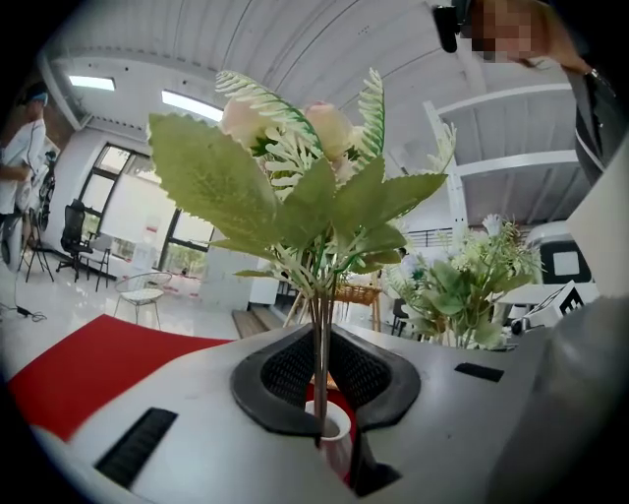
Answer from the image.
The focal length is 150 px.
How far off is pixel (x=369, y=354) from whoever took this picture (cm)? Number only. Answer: 6.3
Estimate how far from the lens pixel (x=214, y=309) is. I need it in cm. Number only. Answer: 211.8
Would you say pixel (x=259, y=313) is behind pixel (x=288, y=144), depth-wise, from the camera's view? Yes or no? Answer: yes
